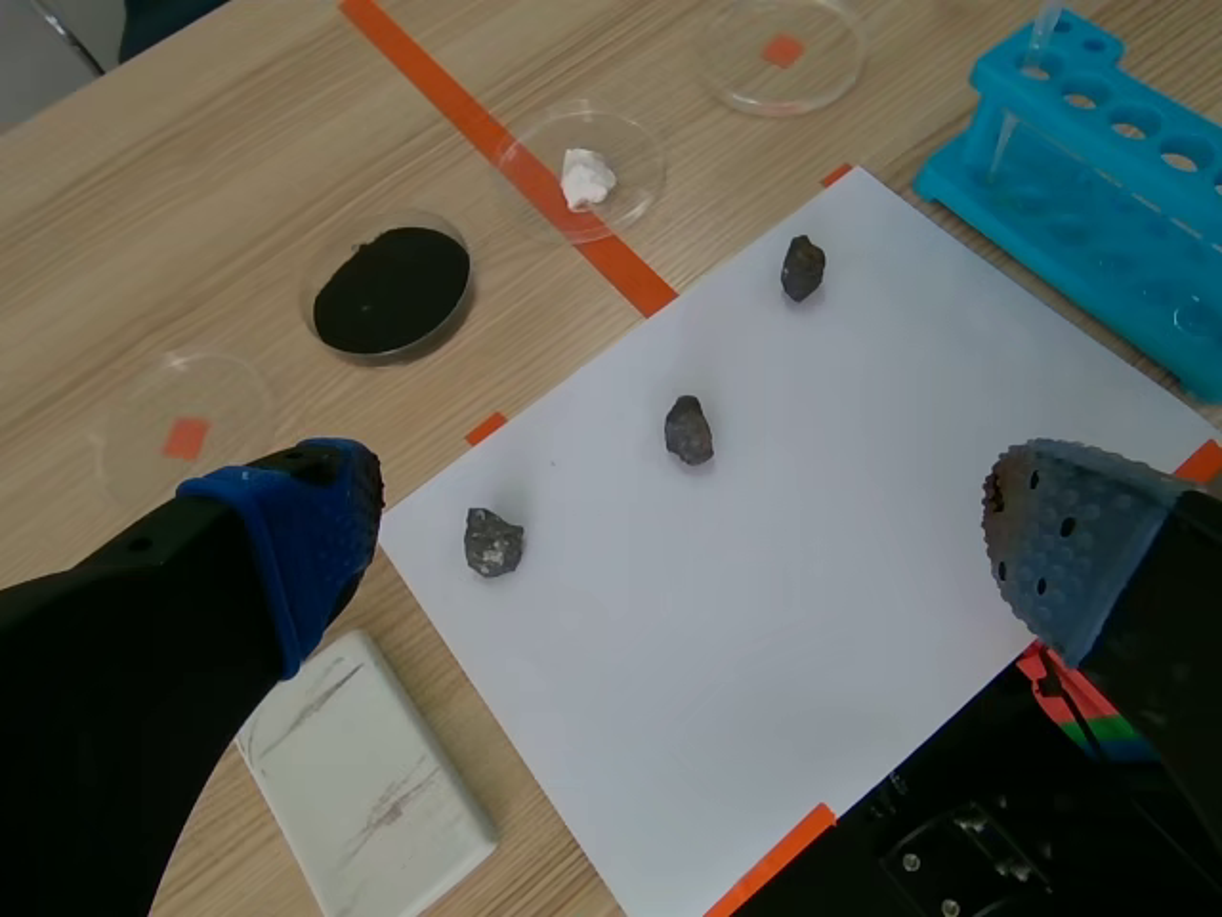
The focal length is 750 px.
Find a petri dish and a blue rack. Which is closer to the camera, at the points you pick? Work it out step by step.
Petri dish: at (778, 58), depth ≈ 41.2 cm
Blue rack: at (1100, 195), depth ≈ 33.6 cm
Compare the depths: 33.6 < 41.2
Closer to the camera: blue rack
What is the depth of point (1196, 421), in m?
0.304
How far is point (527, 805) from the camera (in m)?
0.277
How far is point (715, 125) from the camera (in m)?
0.400
